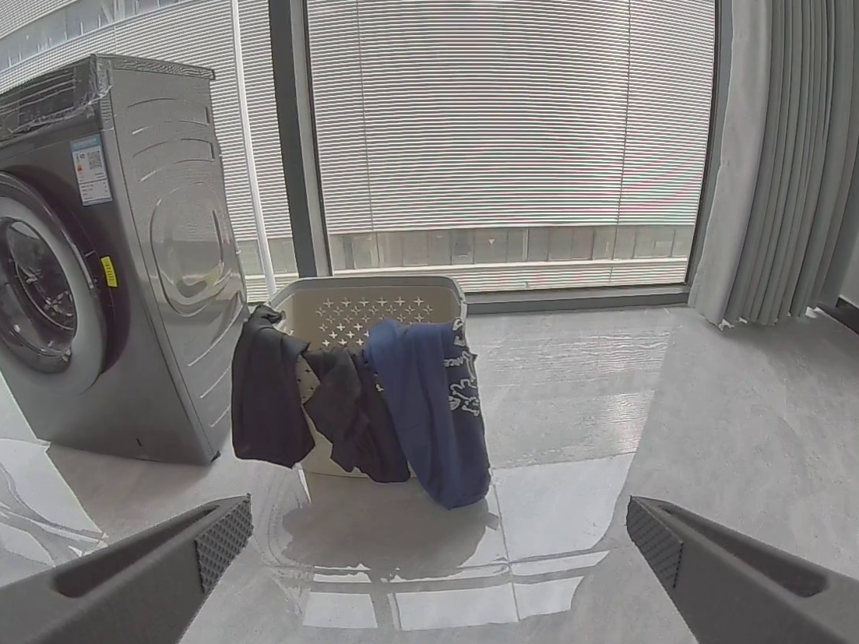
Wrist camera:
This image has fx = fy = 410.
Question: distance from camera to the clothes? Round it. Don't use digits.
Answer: twenty-five inches

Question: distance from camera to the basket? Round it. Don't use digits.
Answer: thirty-five inches

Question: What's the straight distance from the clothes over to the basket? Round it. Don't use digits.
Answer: thirteen inches

